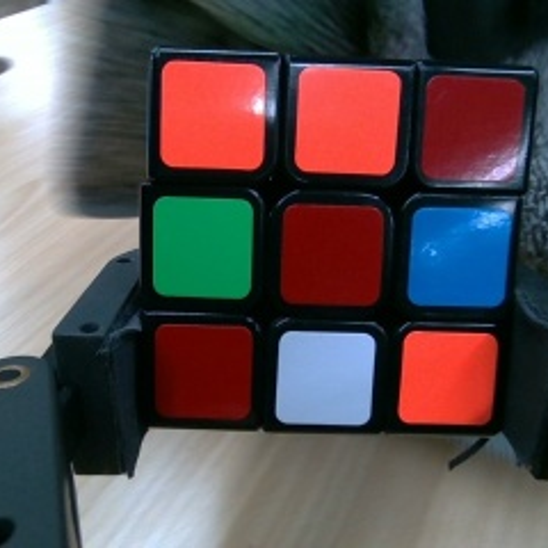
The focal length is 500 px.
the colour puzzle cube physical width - 0.061 m
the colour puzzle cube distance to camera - 0.079 m
